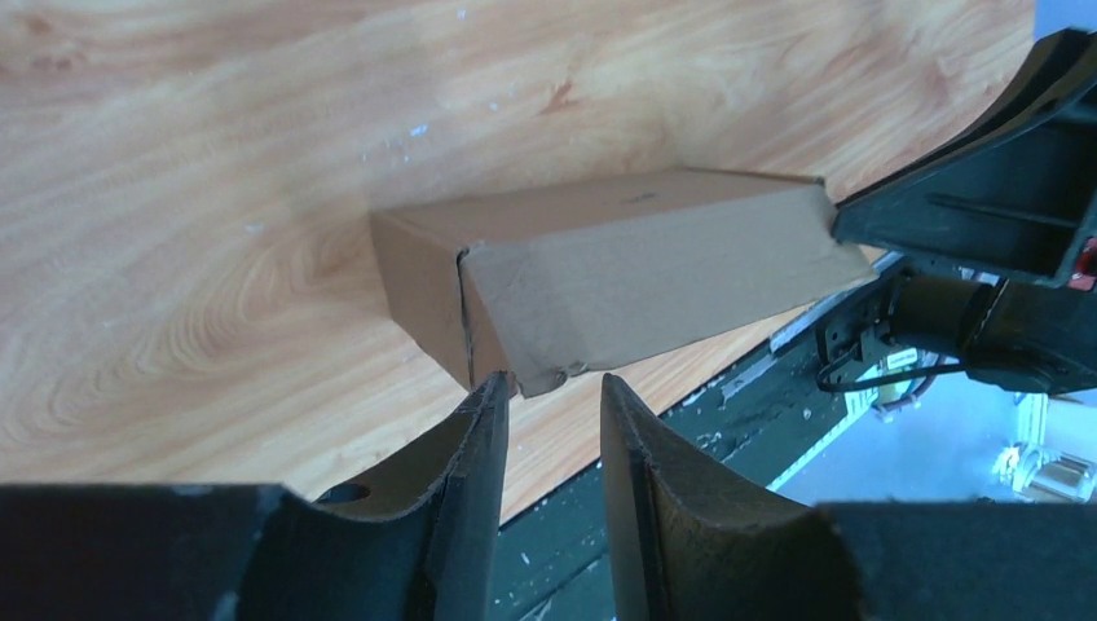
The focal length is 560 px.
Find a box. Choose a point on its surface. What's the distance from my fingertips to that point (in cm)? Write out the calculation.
Where the fingertips would meet: at (553, 381), depth ≈ 14.9 cm
Box: at (554, 283), depth ≈ 17.3 cm
Ahead = object depth - fingertip depth = 17.3 - 14.9 = 2.4 cm
Right of the fingertips ≈ 0.0 cm
Down from the fingertips ≈ -2.7 cm
Total distance = √(ahead² + right² + down²) = √(2.4² + 0.0² + (-2.7)²) = 3.6 cm
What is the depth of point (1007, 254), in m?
0.221
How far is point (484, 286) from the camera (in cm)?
16.6
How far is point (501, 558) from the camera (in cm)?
32.0
